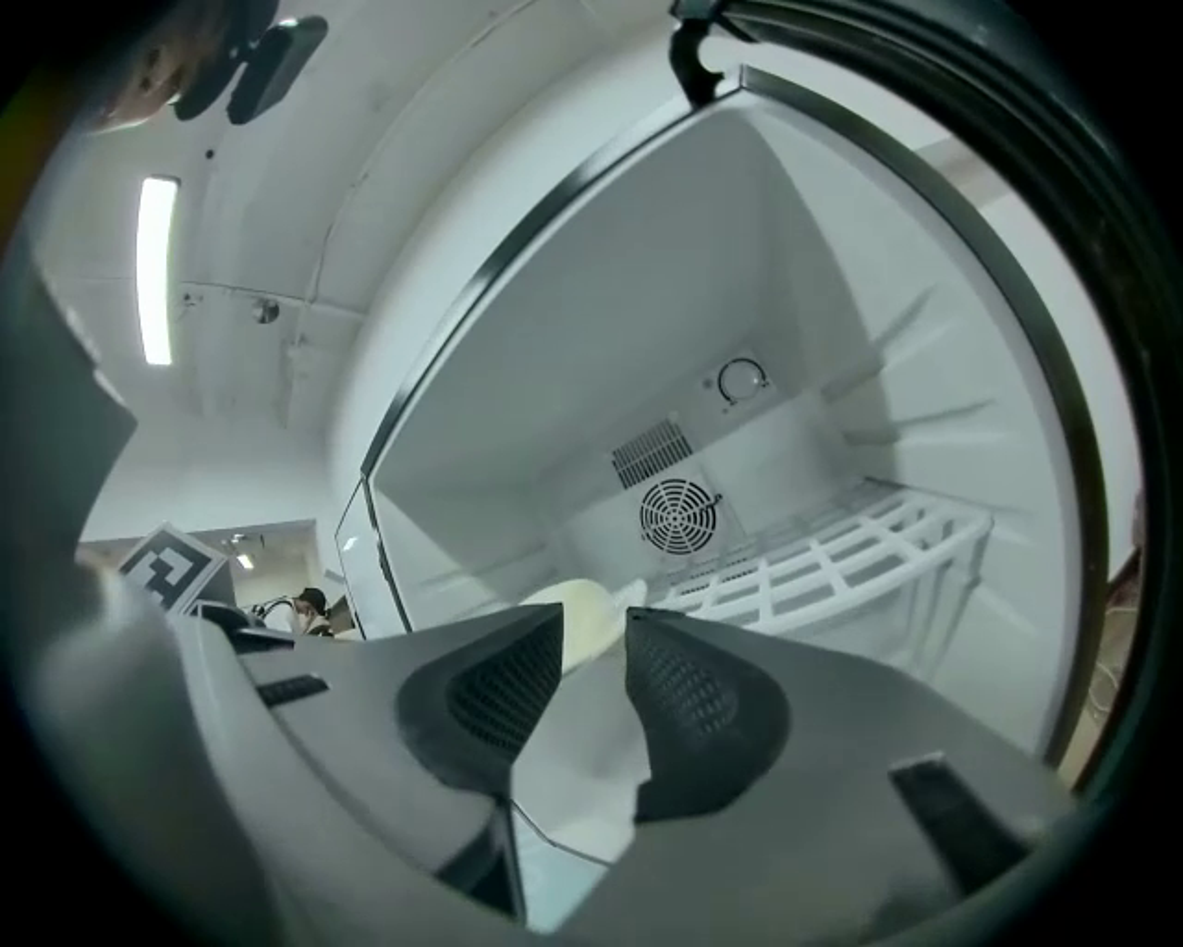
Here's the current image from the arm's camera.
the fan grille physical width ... 0.080 meters.
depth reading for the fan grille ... 0.282 meters.
